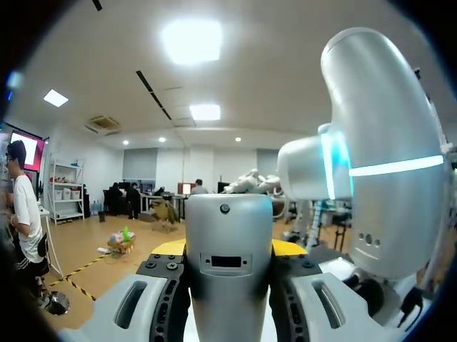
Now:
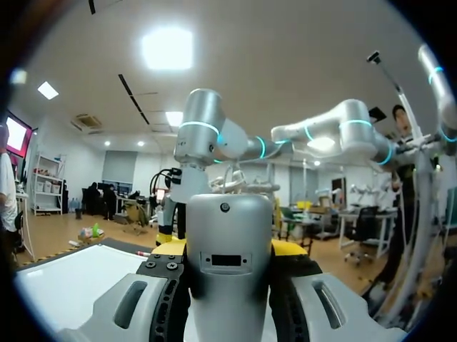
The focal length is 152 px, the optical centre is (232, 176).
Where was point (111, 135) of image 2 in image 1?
[129, 133]
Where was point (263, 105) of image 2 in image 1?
[290, 95]
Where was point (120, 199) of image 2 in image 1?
[144, 197]
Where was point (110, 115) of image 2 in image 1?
[128, 113]
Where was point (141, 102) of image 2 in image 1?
[162, 98]
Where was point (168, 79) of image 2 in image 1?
[193, 72]
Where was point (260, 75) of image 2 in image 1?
[290, 67]
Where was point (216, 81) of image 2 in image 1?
[245, 73]
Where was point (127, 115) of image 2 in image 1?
[147, 112]
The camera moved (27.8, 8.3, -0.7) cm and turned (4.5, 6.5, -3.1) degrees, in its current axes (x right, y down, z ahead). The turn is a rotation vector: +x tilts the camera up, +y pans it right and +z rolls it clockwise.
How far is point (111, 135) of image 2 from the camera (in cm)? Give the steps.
In image 1: (129, 133)
Lens distortion: too large to triangulate
Depth ~ 338.0 cm
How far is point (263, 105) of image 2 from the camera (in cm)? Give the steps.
In image 1: (290, 95)
Lens distortion: too large to triangulate
Depth ~ 246.4 cm
